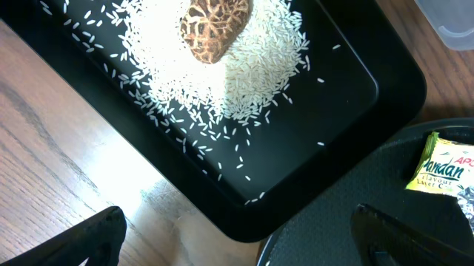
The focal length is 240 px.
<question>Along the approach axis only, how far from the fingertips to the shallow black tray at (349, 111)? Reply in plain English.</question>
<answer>Counting only the direction the gripper points, the shallow black tray at (349, 111) is ahead of the jaw tips by 12.8 cm.</answer>
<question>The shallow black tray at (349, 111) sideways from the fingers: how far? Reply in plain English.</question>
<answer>Measured sideways from the fingers, the position of the shallow black tray at (349, 111) is 9.9 cm to the right.</answer>
